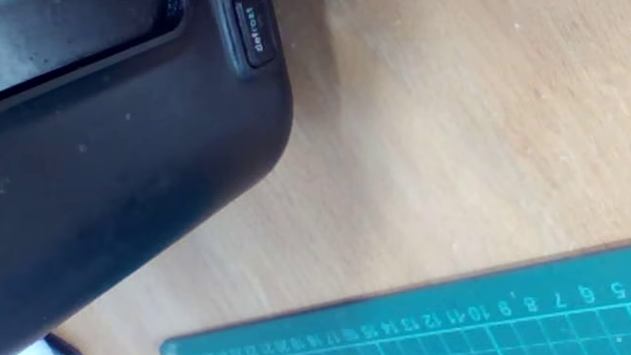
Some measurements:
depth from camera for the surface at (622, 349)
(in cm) around 31.6 centimeters
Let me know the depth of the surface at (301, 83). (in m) around 0.359 meters
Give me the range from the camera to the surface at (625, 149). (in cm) around 27.7 centimeters
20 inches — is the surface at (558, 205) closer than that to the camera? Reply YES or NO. YES
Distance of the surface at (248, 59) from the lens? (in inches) around 11.4 inches
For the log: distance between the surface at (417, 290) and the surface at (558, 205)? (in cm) around 9.7 centimeters
